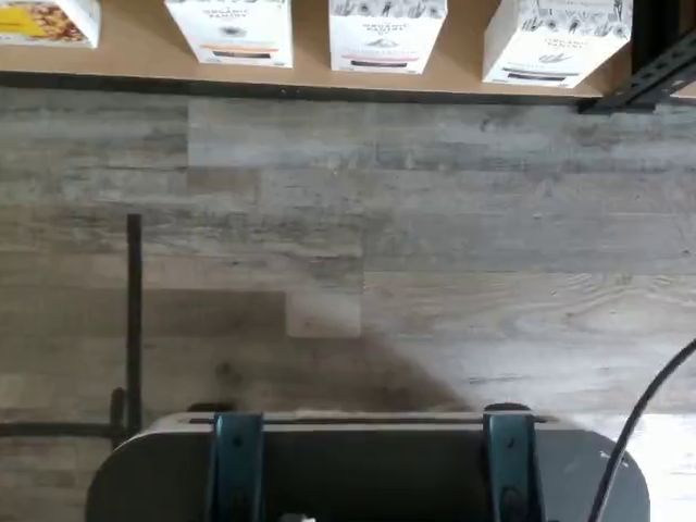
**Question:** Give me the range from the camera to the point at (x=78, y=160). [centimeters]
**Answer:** 91.4 cm

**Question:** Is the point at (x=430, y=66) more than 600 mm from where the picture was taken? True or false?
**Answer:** true

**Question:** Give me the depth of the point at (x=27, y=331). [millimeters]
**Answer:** 908 mm

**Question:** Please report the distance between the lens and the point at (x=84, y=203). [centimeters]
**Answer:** 91.3 cm

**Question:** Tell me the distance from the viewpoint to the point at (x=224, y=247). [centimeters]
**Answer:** 91.8 cm

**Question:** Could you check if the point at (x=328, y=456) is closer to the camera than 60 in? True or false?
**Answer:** true

